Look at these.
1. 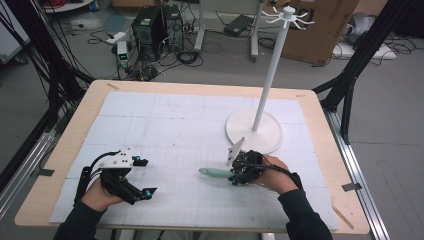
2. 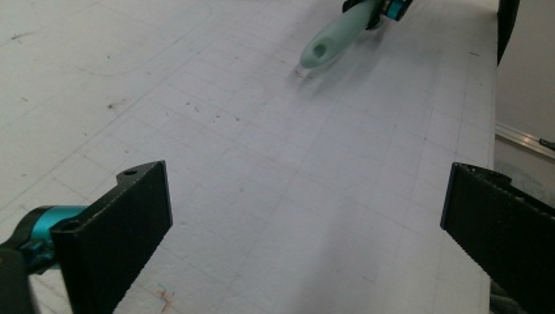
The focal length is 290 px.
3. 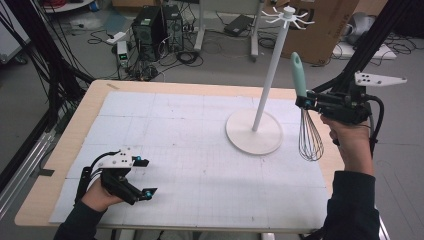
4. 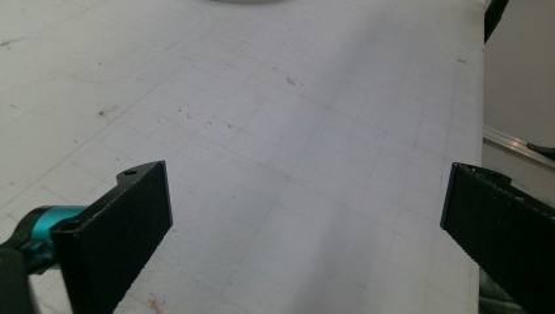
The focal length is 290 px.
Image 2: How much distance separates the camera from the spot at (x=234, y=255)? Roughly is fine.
15 cm

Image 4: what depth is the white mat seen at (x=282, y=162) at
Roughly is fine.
19 cm

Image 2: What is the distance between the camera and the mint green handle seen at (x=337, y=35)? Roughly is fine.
23 cm

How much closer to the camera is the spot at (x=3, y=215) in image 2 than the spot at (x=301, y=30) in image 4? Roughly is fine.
15 cm

